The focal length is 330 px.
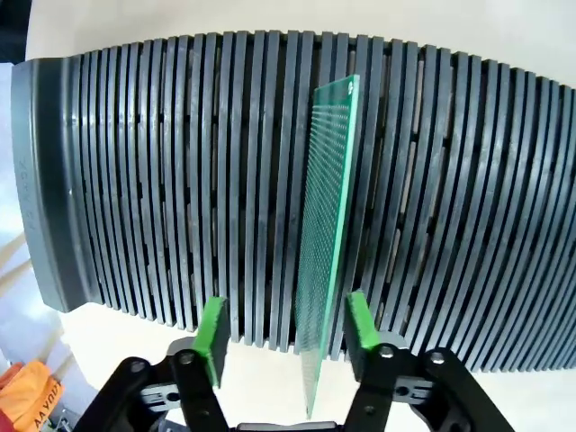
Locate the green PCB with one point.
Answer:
(324, 225)

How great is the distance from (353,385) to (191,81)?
0.226 metres

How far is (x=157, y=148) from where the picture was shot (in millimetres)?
163

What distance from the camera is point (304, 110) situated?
0.469 feet

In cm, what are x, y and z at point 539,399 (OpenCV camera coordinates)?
(21.1, 15.0, 18.3)

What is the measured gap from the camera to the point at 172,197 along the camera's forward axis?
17.1 centimetres

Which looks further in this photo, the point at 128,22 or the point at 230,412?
the point at 230,412

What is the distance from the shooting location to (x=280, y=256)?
6.65 inches

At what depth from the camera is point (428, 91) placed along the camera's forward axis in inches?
5.08

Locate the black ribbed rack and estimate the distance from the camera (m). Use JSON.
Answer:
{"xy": [161, 180], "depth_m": 0.171}

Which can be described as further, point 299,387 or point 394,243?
point 299,387

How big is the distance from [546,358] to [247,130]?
24.3 centimetres

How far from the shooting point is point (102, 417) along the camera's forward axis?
6.9 cm

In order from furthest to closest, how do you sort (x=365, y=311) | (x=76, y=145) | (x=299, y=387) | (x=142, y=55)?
(x=299, y=387) → (x=76, y=145) → (x=142, y=55) → (x=365, y=311)

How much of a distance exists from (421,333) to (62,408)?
3.162m

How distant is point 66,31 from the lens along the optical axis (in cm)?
17.2

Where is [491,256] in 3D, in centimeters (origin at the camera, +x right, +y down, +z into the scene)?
(10.6, 1.8, 14.6)

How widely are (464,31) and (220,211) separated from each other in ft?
0.536

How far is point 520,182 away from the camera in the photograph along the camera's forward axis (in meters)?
0.131
